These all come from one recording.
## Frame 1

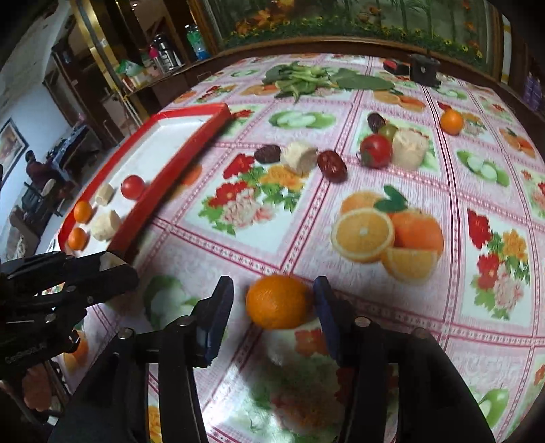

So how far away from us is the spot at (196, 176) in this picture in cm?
Approx. 22.0 cm
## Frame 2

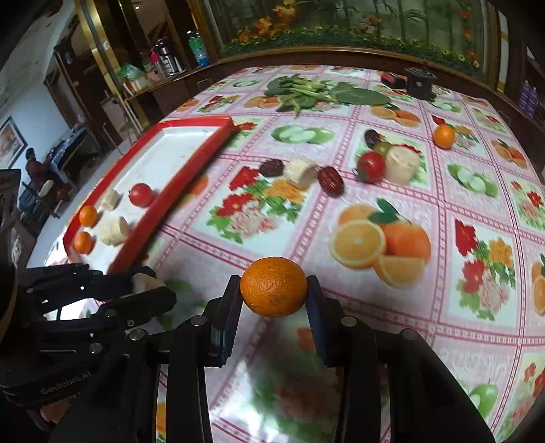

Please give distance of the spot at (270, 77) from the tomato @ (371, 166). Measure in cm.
Approx. 44.0 cm
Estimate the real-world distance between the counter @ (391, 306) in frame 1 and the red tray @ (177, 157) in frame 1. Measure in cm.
Approx. 23.7 cm
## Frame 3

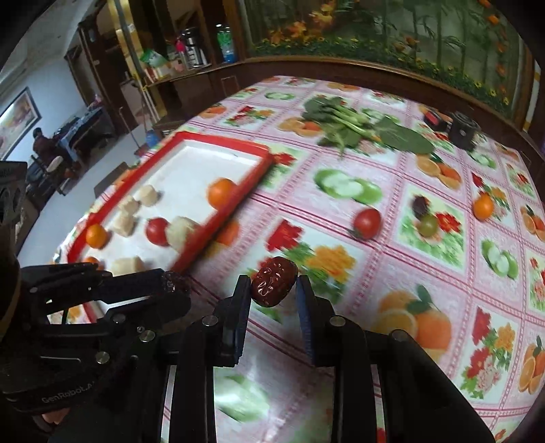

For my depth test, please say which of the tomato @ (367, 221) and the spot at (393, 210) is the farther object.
The spot at (393, 210)
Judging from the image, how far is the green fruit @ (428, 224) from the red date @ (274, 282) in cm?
Approx. 17.2 cm
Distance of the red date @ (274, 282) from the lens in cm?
Approx. 11.0 cm
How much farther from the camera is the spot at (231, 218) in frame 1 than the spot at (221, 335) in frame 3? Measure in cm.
10.1 cm
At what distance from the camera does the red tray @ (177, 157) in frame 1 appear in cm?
Approx. 20.3 cm
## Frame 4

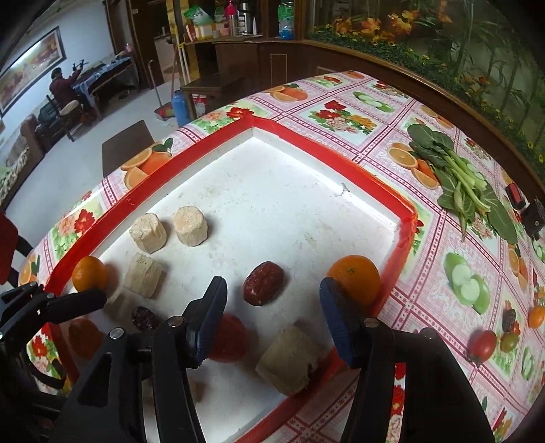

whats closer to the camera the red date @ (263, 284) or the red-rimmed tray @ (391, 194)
The red date
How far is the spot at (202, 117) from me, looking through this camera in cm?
Approx. 25.6 cm
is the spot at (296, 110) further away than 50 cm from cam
No
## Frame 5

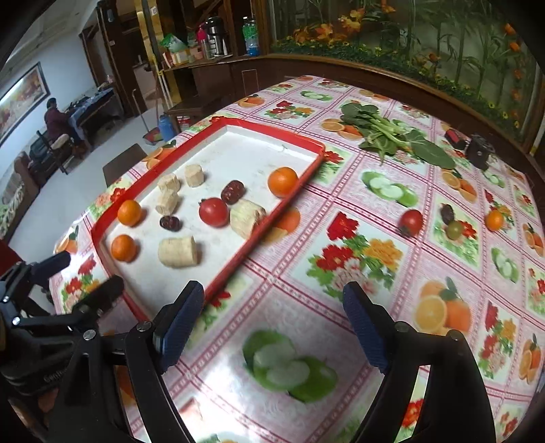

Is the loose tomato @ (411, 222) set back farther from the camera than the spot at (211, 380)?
Yes
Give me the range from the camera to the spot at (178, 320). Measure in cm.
Approx. 7.6 cm
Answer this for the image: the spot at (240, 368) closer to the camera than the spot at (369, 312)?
No
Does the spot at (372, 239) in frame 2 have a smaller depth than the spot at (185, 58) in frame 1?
Yes
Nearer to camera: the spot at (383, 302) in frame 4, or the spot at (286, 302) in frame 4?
The spot at (383, 302) in frame 4
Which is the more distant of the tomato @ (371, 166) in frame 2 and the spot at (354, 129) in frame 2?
The spot at (354, 129) in frame 2
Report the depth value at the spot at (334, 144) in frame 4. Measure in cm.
Approx. 23.0 cm
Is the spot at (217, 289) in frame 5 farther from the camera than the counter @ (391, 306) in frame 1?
Yes
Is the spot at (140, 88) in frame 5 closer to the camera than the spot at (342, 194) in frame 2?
No
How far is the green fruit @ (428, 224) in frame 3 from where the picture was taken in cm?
Approx. 17.0 cm
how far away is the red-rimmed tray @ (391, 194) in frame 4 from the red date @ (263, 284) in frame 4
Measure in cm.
Approx. 12.5 cm
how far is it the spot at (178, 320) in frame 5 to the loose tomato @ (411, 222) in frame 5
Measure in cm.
Approx. 22.4 cm
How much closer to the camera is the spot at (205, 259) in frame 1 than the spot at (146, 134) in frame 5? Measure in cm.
173.9 cm
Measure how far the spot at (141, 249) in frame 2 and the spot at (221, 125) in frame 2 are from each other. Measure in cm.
Approx. 21.5 cm
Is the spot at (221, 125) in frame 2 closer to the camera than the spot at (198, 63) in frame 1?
Yes
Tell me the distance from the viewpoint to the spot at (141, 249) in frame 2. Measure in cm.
Approx. 20.3 cm
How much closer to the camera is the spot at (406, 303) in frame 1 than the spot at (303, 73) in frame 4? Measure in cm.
92.0 cm
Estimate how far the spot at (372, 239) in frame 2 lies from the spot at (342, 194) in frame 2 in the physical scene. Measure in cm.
Approx. 5.3 cm
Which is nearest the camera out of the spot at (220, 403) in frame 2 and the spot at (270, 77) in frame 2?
The spot at (220, 403) in frame 2
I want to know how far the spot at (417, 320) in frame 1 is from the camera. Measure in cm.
Approx. 9.8 cm
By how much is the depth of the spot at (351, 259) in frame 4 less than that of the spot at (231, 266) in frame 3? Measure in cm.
7.4 cm
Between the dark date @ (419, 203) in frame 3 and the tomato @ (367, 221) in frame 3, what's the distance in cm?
Approx. 8.1 cm
